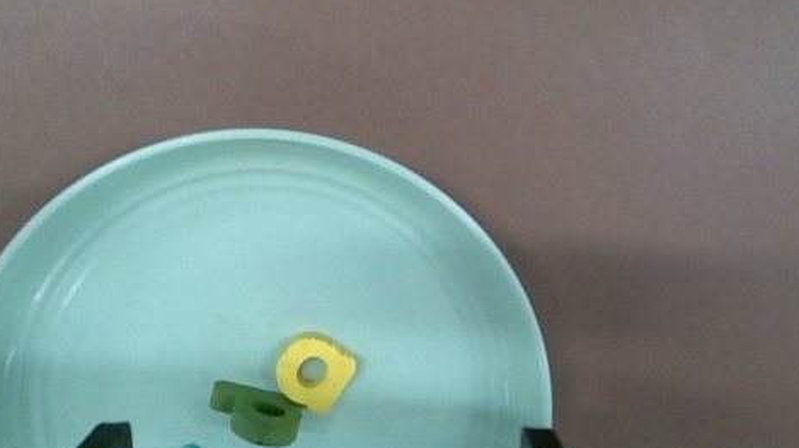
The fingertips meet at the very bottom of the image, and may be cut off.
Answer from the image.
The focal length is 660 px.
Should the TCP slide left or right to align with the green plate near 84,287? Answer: Going by the photo, left.
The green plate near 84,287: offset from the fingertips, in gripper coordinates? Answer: It's 0.089 m left, 0.023 m up and 0.067 m forward.
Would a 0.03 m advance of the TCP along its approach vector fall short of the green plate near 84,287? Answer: yep
